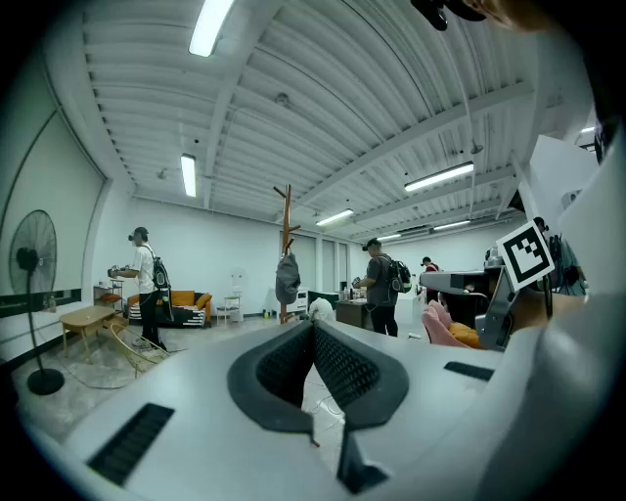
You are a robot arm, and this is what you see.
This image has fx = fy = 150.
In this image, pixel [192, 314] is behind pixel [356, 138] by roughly 0.85 m.
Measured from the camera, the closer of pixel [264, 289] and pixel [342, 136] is pixel [342, 136].
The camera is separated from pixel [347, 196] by 4.33 m.
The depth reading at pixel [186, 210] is 3.97 m.
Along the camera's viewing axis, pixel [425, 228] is 6.11 m out.
